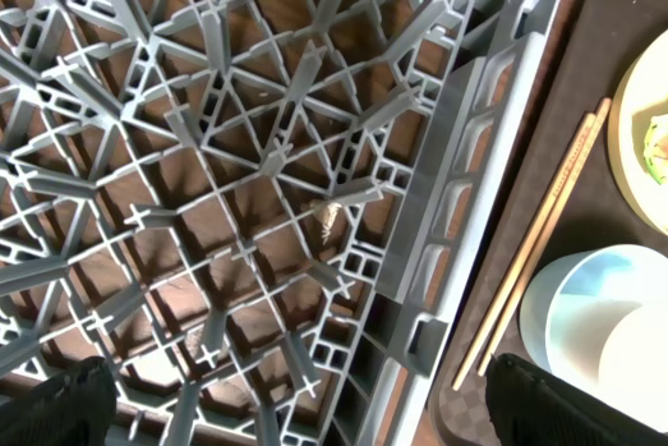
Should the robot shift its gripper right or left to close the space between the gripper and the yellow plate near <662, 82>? right
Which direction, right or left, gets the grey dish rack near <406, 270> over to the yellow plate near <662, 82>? right
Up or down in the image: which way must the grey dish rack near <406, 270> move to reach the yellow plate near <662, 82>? up
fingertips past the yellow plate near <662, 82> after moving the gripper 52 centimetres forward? yes
